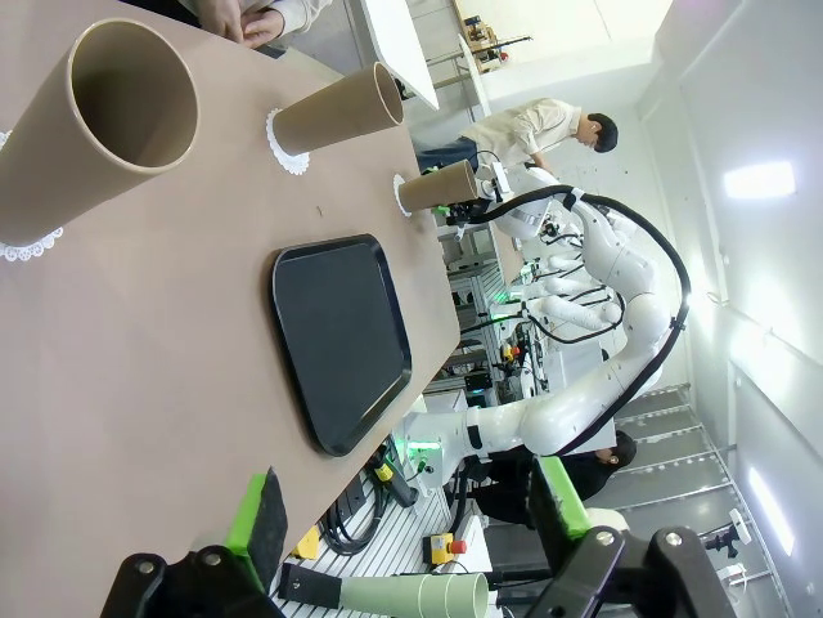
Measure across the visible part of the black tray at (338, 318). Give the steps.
Real size ≈ 26.2 cm
Edges: (316, 243), (370, 426)
Size in pixels = √((370 - 316)² + (426 - 243)²) = 191 px
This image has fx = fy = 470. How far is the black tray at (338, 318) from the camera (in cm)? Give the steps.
Distance from the camera = focal length × real size / size in pixels = 470 × 26.2 / 191 = 64.5 cm
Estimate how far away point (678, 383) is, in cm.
505.6
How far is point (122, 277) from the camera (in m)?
0.323
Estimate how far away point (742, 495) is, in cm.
330.4
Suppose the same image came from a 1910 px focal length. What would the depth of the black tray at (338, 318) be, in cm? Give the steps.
Distance from the camera = focal length × real size / size in pixels = 1910 × 26.2 / 191 = 262.0 cm
